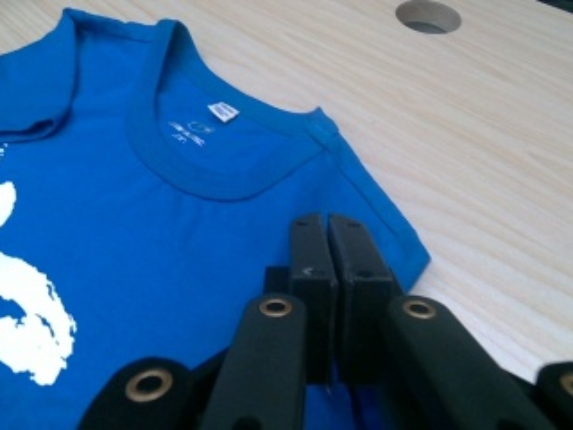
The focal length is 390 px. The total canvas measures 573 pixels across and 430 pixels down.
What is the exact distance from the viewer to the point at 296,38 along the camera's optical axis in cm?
27.6

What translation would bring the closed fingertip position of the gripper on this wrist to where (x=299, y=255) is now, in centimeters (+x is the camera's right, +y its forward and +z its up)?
(-0.5, -2.6, -0.2)

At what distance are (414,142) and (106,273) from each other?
17.2cm

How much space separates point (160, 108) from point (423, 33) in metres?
0.206

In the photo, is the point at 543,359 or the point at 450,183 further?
the point at 450,183

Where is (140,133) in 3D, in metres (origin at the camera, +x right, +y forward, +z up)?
(-0.081, 0.215, 0.045)

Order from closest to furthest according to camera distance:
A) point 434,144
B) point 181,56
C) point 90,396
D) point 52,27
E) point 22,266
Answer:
point 90,396, point 22,266, point 434,144, point 181,56, point 52,27

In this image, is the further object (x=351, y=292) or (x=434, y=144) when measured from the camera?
(x=434, y=144)

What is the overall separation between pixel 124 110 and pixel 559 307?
242 mm

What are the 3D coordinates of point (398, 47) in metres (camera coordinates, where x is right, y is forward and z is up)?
(0.078, 0.273, 0.118)

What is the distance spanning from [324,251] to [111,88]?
0.681 feet

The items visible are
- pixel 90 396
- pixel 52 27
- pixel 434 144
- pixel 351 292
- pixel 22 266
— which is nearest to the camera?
pixel 351 292

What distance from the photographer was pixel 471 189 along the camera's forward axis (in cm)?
20.0

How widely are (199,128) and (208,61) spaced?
6.6 centimetres

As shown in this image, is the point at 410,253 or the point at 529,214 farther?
the point at 529,214

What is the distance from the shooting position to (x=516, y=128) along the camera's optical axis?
0.228 m

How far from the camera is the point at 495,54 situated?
10.65 inches

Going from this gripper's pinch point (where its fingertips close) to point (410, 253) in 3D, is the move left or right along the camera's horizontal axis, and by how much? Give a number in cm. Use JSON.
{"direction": "right", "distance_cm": 4.6}

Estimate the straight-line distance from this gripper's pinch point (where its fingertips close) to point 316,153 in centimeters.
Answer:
9.2

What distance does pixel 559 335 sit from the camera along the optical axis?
15.7 centimetres

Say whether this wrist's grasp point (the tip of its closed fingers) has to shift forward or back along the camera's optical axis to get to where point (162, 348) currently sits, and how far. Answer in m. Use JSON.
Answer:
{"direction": "forward", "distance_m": 0.037}

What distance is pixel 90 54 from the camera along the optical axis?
0.252m

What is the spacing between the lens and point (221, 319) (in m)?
0.156

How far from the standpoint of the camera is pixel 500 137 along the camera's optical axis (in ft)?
0.732

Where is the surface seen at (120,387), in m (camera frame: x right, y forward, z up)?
(-0.024, 0.055, -0.025)

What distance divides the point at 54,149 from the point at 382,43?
221 millimetres

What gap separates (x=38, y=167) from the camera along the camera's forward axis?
0.200 metres
